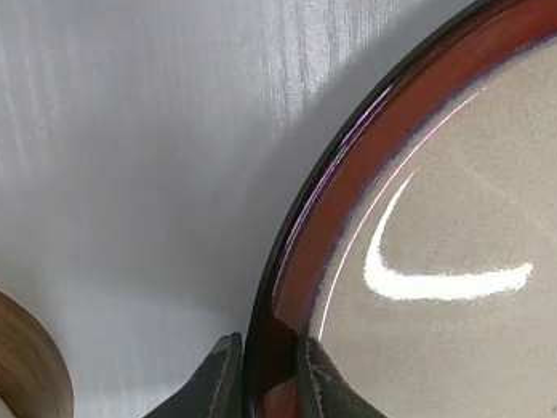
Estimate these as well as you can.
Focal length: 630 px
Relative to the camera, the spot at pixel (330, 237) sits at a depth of 14.5cm.
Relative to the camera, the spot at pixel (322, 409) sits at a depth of 9.4cm.
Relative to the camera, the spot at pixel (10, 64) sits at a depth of 13.6cm.
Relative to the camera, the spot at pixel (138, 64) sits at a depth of 13.8cm.
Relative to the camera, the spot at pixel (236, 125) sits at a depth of 14.3cm.
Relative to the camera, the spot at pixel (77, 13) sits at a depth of 13.4cm.
